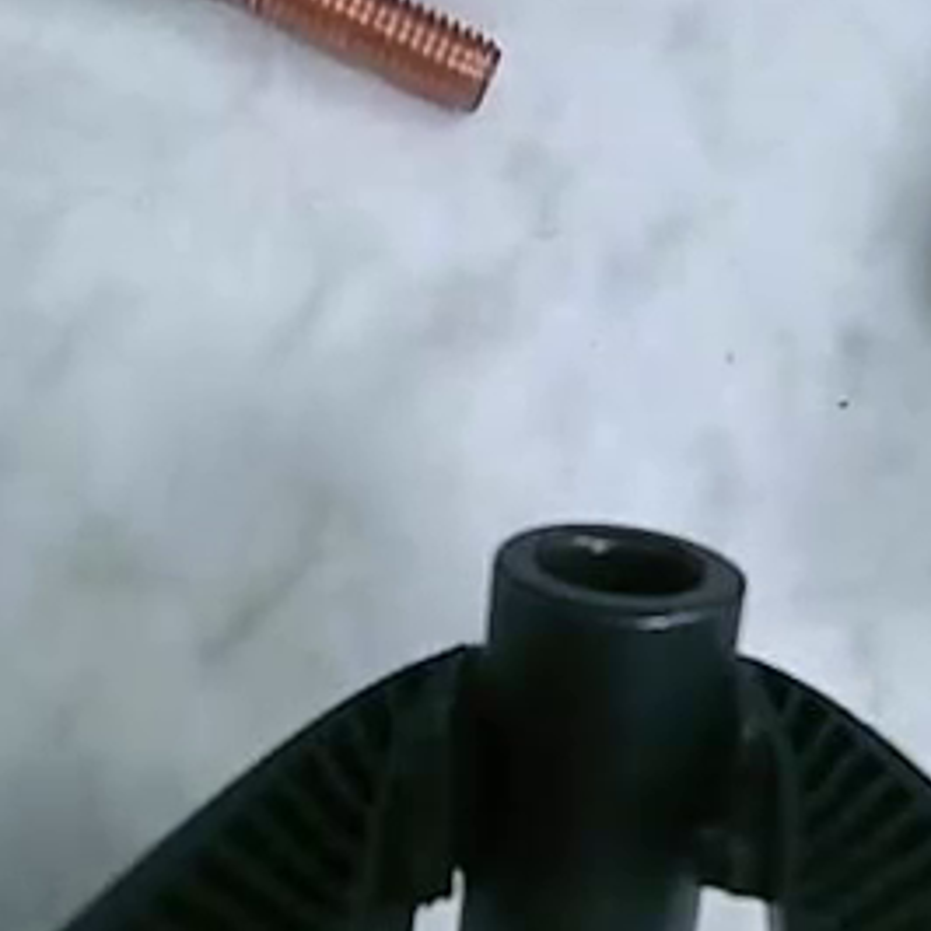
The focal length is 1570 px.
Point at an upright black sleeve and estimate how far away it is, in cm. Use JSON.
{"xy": [607, 768], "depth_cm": 11.5}
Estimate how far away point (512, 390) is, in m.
0.17
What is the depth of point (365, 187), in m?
0.17
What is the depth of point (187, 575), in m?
0.15
